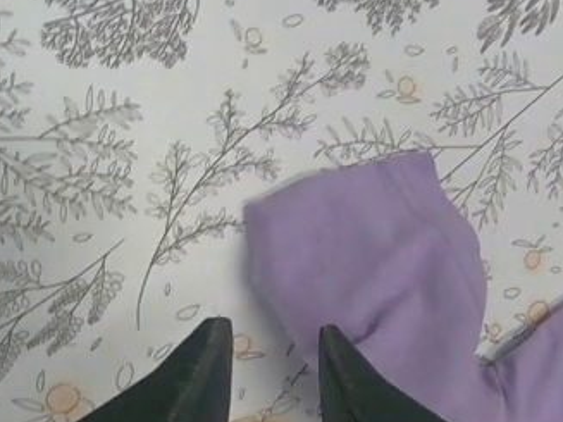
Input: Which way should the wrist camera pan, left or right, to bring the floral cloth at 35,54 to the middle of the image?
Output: left
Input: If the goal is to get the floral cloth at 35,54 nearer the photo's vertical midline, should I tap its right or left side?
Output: left
